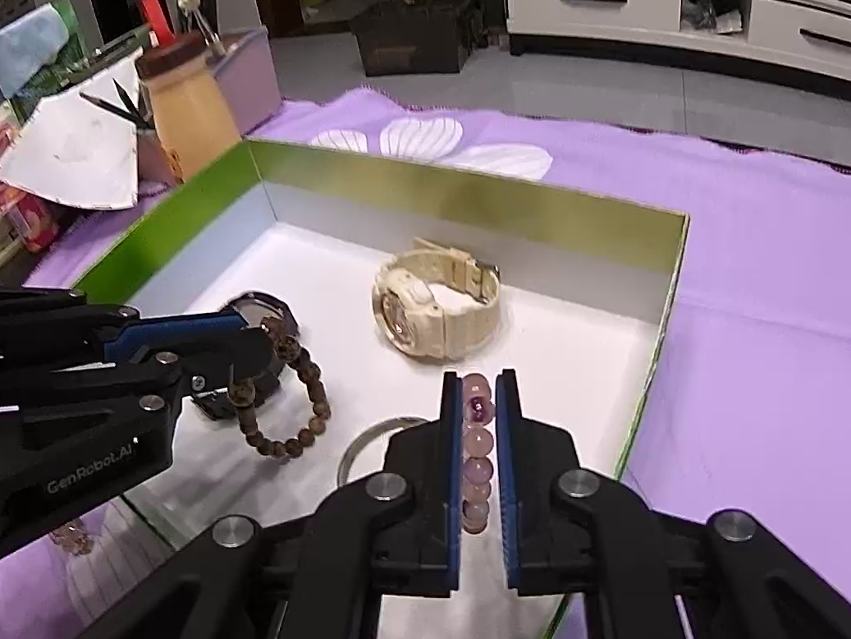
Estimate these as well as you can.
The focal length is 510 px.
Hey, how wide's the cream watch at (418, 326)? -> 6.2 cm
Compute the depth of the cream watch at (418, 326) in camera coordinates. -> 22.8 cm
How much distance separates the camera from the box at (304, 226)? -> 33.5 cm
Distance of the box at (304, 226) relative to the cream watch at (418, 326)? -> 15.2 cm
